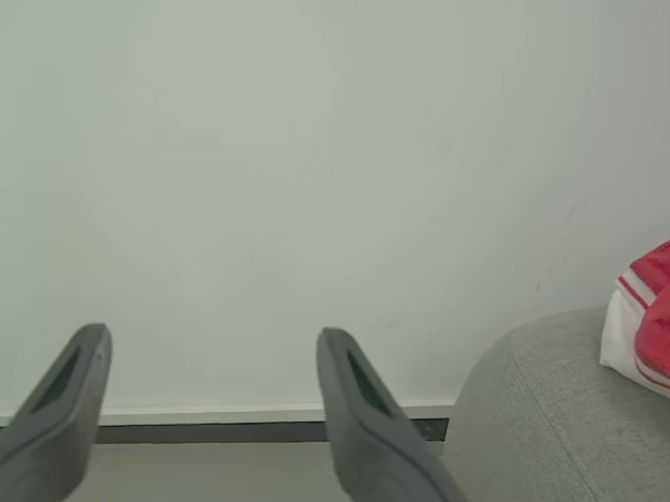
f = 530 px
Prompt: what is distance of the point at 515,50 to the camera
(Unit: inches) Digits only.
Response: 24.2

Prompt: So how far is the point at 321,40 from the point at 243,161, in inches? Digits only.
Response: 6.2

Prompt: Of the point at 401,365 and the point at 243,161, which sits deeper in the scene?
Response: point at 401,365

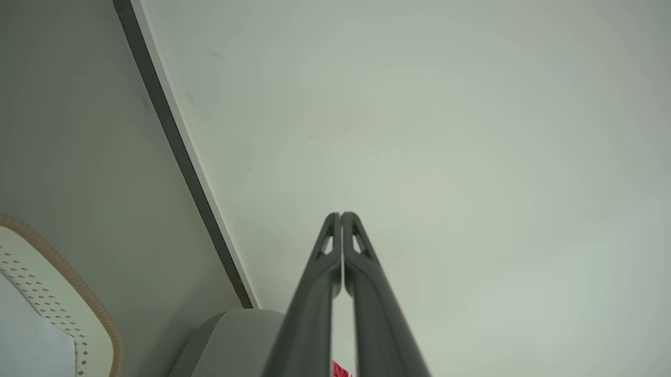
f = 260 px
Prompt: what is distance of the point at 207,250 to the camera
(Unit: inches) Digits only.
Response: 31.6

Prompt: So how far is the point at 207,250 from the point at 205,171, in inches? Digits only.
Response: 10.2

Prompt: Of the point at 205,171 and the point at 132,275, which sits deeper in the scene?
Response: point at 205,171

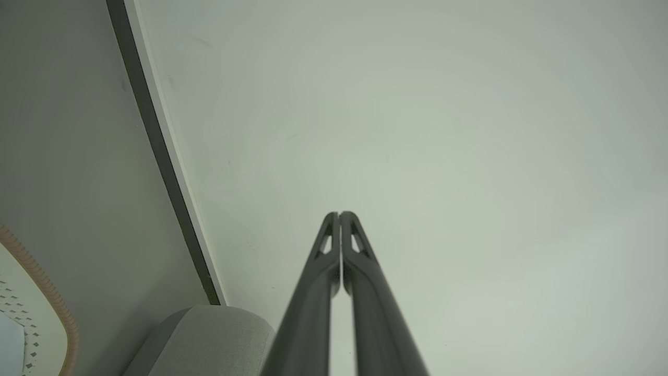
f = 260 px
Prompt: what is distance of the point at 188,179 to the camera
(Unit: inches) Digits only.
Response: 27.6

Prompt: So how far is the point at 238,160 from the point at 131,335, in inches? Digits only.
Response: 19.7

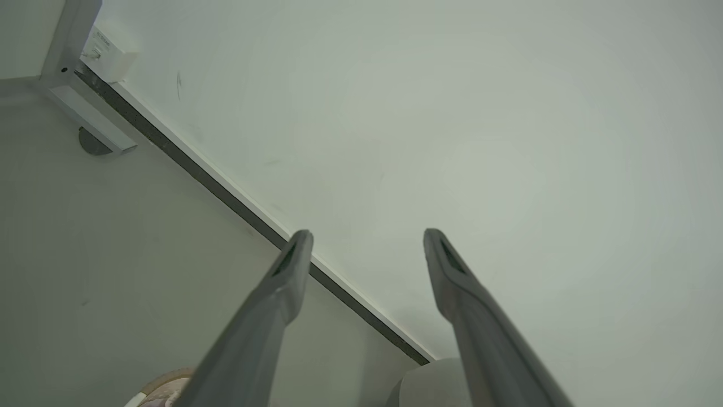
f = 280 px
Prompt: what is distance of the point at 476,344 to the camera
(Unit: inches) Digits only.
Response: 2.6

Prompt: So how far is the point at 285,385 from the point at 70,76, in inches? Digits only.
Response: 29.5

